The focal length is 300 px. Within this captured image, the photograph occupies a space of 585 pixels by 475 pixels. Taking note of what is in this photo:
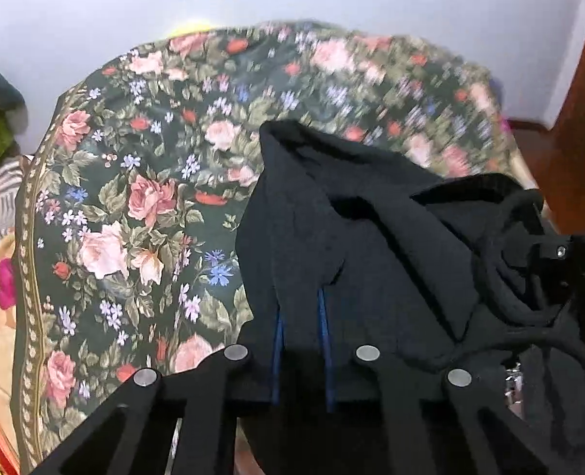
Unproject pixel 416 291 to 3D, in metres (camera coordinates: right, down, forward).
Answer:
(0.060, 0.027, 0.133)

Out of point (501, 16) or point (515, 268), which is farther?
point (501, 16)

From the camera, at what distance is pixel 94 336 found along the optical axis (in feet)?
0.71

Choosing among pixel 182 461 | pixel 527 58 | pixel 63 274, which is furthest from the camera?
pixel 527 58

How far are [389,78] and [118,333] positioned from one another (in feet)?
1.36

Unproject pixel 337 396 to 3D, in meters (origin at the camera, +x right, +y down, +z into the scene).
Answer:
(0.011, 0.039, 0.064)

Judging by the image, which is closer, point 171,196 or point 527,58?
point 171,196

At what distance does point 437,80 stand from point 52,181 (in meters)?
0.51

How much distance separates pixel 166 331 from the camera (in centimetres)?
18.5

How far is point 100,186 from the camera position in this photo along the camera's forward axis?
25.5 centimetres

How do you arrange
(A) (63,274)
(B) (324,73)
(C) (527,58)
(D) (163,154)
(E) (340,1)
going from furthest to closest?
1. (C) (527,58)
2. (E) (340,1)
3. (B) (324,73)
4. (D) (163,154)
5. (A) (63,274)

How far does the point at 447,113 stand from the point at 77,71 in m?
1.27

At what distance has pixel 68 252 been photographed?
224 mm

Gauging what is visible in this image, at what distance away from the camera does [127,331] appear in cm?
22.0

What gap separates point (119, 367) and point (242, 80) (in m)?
0.35

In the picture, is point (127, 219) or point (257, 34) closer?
point (127, 219)

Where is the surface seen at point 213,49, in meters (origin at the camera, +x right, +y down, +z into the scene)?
(-0.111, -0.253, 0.334)

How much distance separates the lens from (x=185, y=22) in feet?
2.62

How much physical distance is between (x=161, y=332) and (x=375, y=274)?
0.15m

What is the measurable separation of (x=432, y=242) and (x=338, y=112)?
0.24 meters

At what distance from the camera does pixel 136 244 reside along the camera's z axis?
0.794 feet

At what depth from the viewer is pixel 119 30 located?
2.451 feet

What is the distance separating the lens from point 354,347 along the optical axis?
0.08 meters
